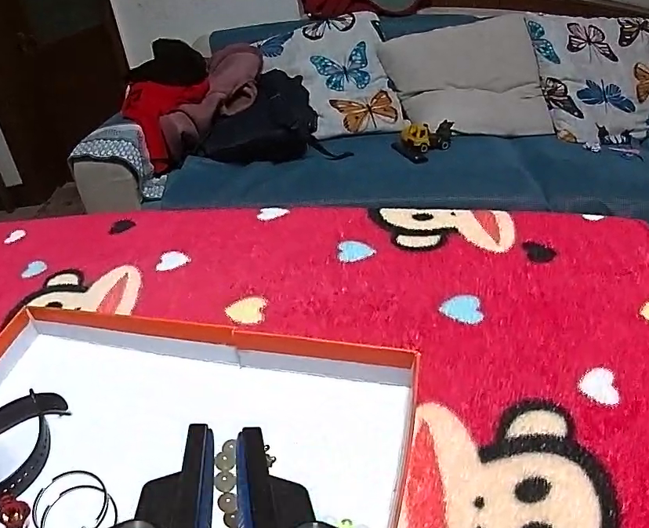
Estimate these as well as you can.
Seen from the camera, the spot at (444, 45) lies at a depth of 1.58m.
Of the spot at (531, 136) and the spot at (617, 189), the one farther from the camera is the spot at (531, 136).
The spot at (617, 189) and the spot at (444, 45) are 0.77m apart.
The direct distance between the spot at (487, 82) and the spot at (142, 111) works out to 1.20m.
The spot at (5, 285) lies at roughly 0.43m from the camera.
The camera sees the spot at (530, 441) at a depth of 0.25m.
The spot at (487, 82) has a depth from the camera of 1.60m.
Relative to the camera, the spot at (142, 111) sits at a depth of 1.38m.
